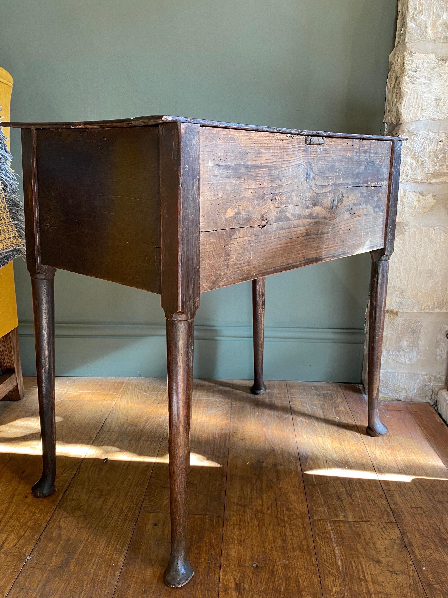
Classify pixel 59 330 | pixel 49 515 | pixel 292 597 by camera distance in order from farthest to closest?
pixel 59 330 > pixel 49 515 > pixel 292 597

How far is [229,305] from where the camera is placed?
1783 mm

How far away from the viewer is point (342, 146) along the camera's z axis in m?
1.12

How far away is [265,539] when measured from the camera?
3.45ft

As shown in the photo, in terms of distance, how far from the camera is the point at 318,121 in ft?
5.42

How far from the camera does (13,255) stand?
1.35 m

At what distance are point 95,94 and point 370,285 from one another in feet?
3.42

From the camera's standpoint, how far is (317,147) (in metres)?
1.05

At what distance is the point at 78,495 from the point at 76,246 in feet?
1.86

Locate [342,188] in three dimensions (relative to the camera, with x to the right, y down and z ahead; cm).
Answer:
(25, -24, 115)

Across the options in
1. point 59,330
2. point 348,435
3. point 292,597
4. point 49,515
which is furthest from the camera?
point 59,330

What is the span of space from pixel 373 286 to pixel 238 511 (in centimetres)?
67

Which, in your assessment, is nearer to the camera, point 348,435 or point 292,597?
point 292,597

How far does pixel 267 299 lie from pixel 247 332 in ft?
0.43

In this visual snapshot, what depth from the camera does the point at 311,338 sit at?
5.86 ft

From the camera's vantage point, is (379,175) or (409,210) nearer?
(379,175)

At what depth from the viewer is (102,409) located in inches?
62.7

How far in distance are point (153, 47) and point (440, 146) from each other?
2.93ft

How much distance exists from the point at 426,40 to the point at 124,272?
112cm

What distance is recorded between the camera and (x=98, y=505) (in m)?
1.15

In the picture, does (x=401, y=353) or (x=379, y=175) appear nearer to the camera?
(x=379, y=175)

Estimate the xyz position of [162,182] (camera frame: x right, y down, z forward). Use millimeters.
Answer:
(-94, -176, 807)

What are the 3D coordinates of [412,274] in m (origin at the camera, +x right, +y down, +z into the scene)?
(0.56, -0.07, 1.59)
